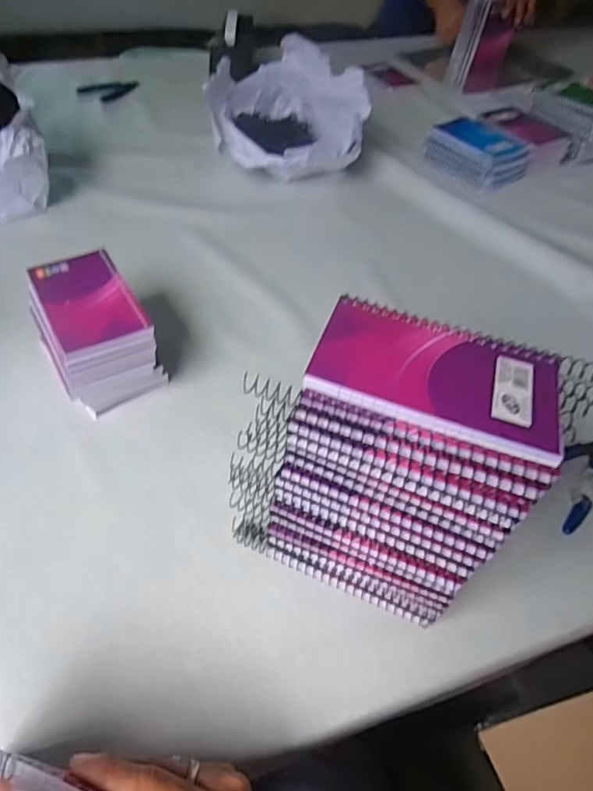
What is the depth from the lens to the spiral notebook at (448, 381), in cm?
29.6
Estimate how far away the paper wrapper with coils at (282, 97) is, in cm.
81.6
